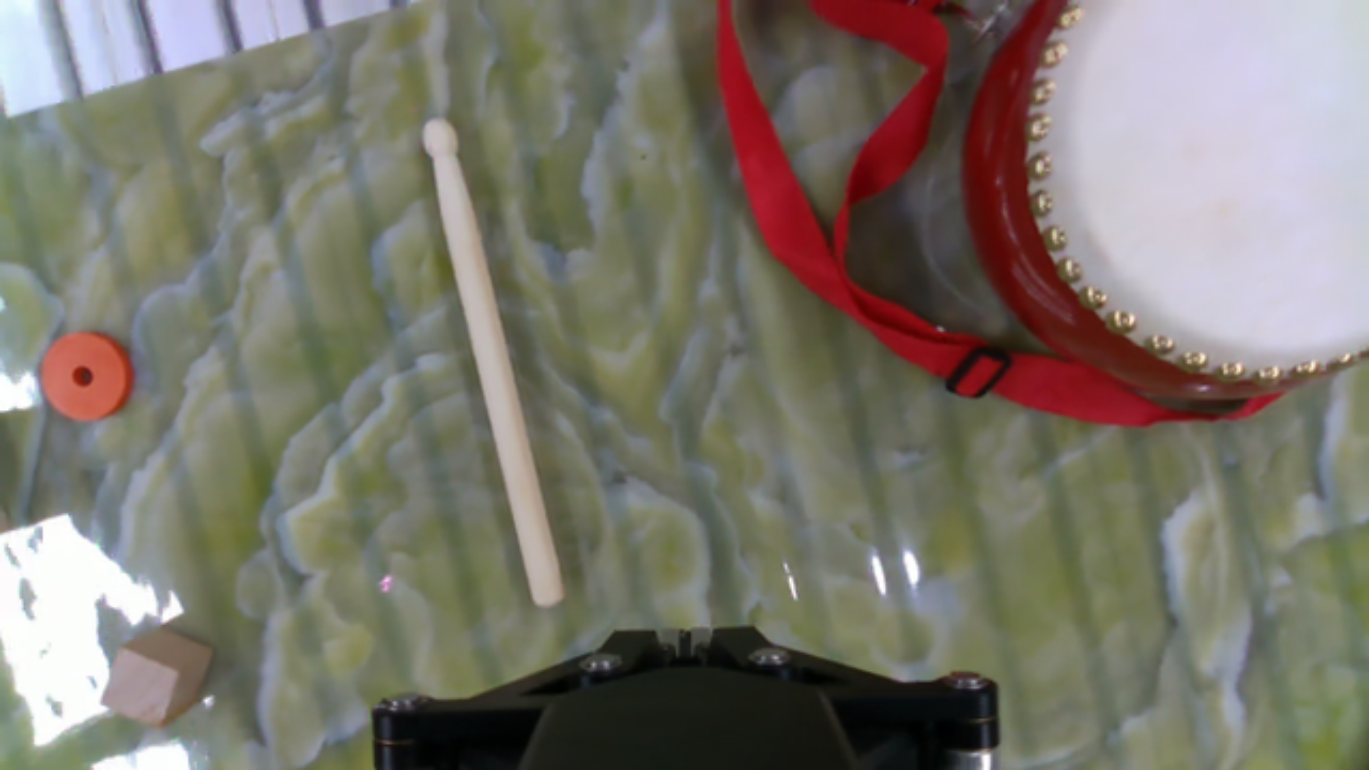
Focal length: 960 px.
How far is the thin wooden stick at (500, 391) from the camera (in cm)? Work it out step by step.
True span: about 23.0 cm
Endpoints: (435, 119), (551, 604)
Apparent span = sqrt((551 - 435)^2 + (604 - 119)^2) = 499 px
Depth = focal length * true span / apparent span = 960 * 23.0 / 499 = 44.2 cm
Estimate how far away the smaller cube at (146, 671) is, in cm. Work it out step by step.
True span: about 4.1 cm
Endpoints: (116, 660), (200, 692)
Apparent span = sqrt((200 - 116)^2 + (692 - 660)^2) = 90 px
Depth = focal length * true span / apparent span = 960 * 4.1 / 90 = 43.7 cm
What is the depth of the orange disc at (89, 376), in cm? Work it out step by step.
True span: about 4.4 cm
Endpoints: (41, 376), (133, 376)
Apparent span = 133 - 41 = 92 px
Depth = focal length * true span / apparent span = 960 * 4.4 / 92 = 45.9 cm
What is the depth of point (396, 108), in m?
0.45
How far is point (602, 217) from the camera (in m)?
0.45
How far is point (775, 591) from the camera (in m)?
0.46
